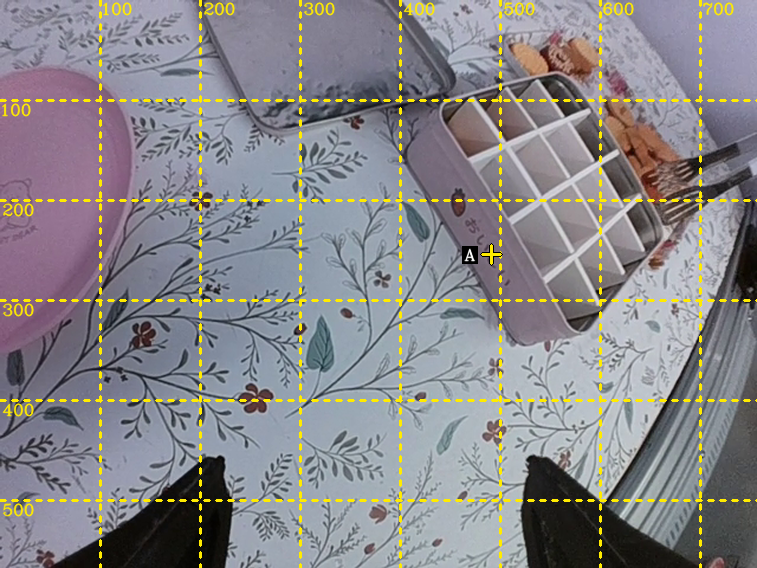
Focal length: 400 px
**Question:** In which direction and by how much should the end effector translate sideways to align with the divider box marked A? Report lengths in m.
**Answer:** right by 0.077

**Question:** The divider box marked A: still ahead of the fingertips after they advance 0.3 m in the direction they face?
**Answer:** nope

